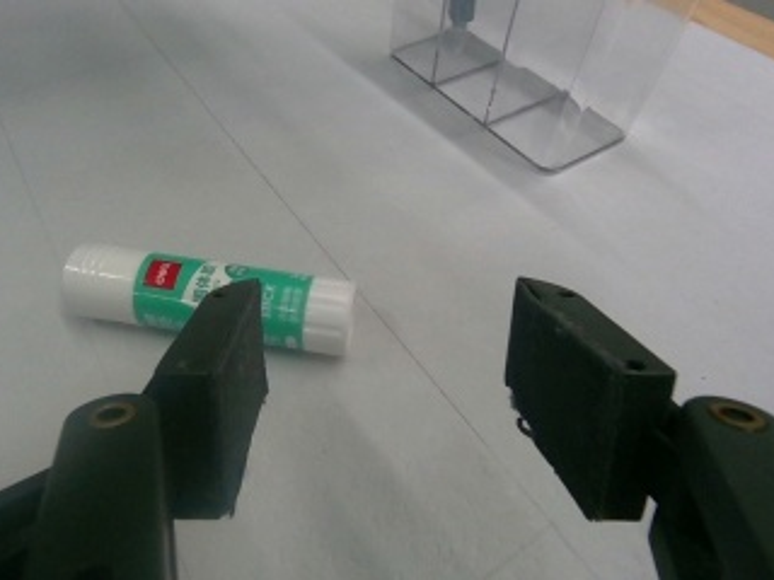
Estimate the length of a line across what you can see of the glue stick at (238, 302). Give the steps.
True span ≈ 9.5 cm
Edge pixels: (63, 276), (352, 320)
Span in the image = √((352 − 63)² + (320 − 276)²) = 292 px
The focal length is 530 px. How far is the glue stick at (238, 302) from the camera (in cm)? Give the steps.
Depth = focal length × true span ÷ span in the image = 530 × 9.5 ÷ 292 = 17.2 cm
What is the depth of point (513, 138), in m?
0.248
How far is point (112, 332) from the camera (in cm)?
18.4
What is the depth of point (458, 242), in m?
0.213
